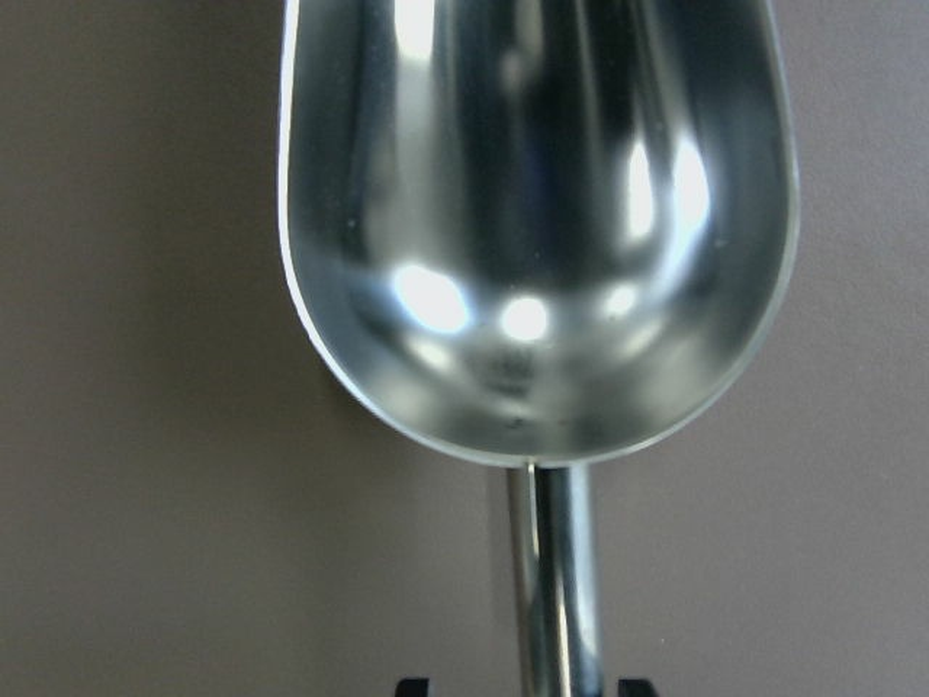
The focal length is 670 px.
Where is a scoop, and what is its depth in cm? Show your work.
Location: (540, 192)
Endpoints: (317, 347), (756, 347)
Apparent size = 756 − 317 = 439 px
True size ≈ 9.9 cm
Depth = focal length × true size ÷ apparent size = 670 × 9.9 ÷ 439 = 15.1 cm
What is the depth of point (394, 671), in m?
0.198
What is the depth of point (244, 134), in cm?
15.7
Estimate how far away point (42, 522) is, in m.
0.181
